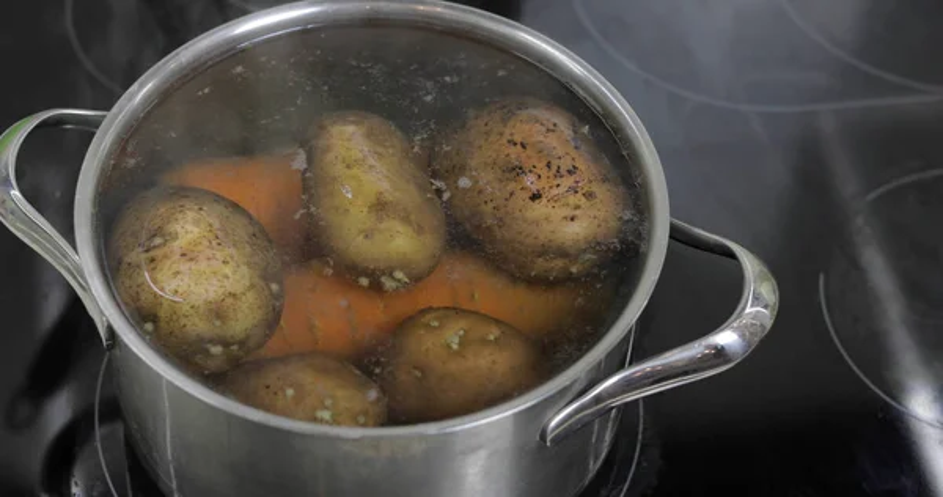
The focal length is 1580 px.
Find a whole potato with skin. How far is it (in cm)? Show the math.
Position in the image: (533, 189)
Endpoints: (461, 128), (609, 257)
Apparent size = √((609 - 461)² + (257 - 128)²) = 196 px
True size ≈ 6.9 cm
Distance = focal length · true size / apparent size = 1580 · 6.9 / 196 = 55.6 cm
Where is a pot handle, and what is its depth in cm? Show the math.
Position in the image: (686, 354)
Endpoints: (544, 442), (767, 272)
Apparent size = √((767 - 544)² + (442 - 272)²) = 280 px
True size ≈ 9.1 cm
Distance = focal length · true size / apparent size = 1580 · 9.1 / 280 = 51.4 cm
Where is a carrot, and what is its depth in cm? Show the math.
Position in the image: (379, 313)
Endpoints: (282, 316), (590, 298)
Apparent size = √((590 - 282)² + (316 - 298)²) = 309 px
True size ≈ 10.5 cm
Distance = focal length · true size / apparent size = 1580 · 10.5 / 309 = 53.7 cm
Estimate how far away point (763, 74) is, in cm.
73.8
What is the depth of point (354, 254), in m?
0.539
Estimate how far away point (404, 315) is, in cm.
53.3
